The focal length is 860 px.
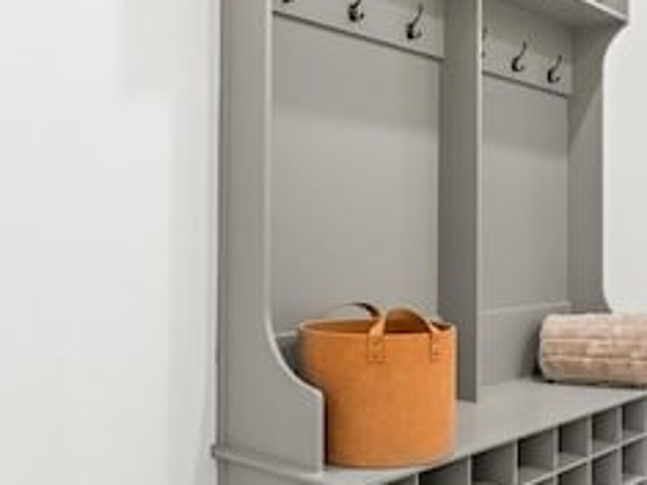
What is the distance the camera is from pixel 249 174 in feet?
5.35

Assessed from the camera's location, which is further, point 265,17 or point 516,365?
point 516,365

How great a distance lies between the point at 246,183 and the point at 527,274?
1.20m

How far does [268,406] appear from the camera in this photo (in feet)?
5.26

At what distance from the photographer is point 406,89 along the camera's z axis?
7.06 ft

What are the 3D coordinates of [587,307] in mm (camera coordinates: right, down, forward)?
(824, 202, 2619)

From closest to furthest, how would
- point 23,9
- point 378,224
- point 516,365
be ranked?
point 23,9 < point 378,224 < point 516,365

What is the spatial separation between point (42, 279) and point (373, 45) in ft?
3.29

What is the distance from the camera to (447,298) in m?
2.20

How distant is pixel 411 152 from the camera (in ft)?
7.11

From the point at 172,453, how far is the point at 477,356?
874mm

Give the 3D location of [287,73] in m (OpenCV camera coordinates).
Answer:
(-0.08, -0.37, 1.88)

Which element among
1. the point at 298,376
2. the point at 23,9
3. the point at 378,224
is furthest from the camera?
the point at 378,224

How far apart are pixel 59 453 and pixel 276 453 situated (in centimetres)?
38

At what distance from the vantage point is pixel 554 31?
262cm

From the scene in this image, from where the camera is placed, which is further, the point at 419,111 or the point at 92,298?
the point at 419,111

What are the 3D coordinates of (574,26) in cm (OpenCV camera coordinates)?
(79, -68, 266)

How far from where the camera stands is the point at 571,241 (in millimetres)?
2672

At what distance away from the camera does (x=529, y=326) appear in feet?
8.23

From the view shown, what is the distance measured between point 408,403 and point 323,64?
0.81m

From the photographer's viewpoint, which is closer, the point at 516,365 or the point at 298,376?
the point at 298,376

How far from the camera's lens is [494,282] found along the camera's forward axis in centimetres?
243

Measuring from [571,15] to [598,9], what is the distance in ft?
0.31
